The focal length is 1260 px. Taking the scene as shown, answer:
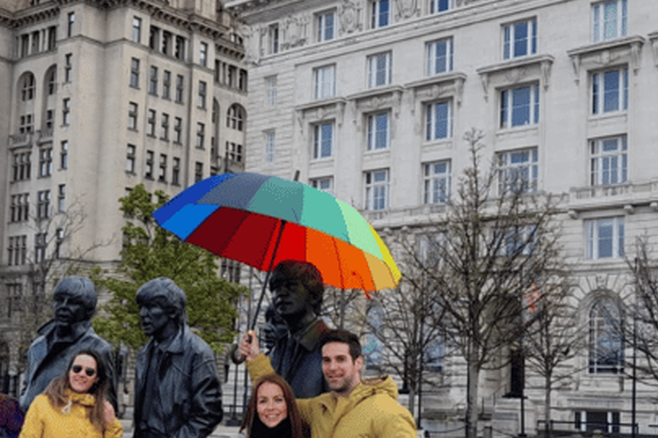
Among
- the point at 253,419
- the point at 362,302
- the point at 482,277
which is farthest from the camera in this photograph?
the point at 362,302

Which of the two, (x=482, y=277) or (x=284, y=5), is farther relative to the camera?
(x=284, y=5)

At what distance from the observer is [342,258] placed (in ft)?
32.0

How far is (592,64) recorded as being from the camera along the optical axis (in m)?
56.3

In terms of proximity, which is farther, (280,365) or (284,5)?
(284,5)

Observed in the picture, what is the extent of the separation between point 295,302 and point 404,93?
5534 centimetres

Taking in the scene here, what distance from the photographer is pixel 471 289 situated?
34433 mm

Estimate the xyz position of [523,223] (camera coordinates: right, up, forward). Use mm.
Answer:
(6344, -158, 40945)

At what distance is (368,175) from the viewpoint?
6563 centimetres

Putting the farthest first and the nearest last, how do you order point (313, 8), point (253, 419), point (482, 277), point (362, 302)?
point (313, 8), point (362, 302), point (482, 277), point (253, 419)

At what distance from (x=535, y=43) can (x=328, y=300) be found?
51.2 feet

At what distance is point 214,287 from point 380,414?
1370 inches

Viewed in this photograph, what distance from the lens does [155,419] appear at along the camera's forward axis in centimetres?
889

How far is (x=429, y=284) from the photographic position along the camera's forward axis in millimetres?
44135

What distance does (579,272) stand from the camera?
55.1 meters

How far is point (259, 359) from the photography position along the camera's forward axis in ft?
24.6

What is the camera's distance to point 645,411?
50849mm

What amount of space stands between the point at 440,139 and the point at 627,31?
11.2m

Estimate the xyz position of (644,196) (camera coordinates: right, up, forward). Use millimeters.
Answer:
(13320, 960, 52914)

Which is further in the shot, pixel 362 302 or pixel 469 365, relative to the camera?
pixel 362 302

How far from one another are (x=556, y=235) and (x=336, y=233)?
125ft

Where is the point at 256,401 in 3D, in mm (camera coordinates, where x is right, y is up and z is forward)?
(-400, -1008, 7048)

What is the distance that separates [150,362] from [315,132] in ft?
197
